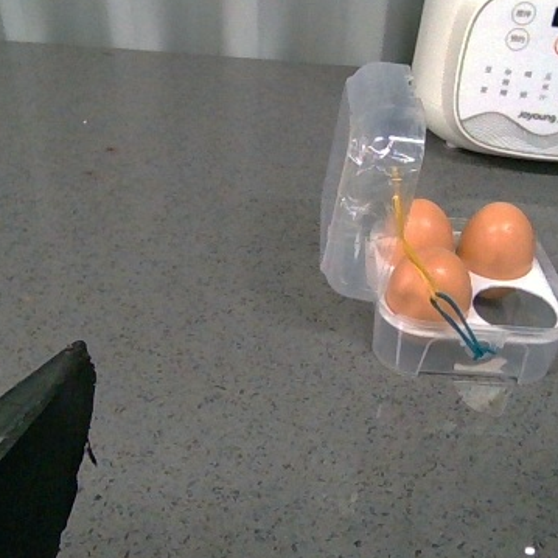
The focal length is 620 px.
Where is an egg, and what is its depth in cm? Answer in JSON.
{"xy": [496, 249], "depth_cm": 33.7}
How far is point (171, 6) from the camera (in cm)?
74.0
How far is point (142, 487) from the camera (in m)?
0.26
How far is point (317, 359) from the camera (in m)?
0.32
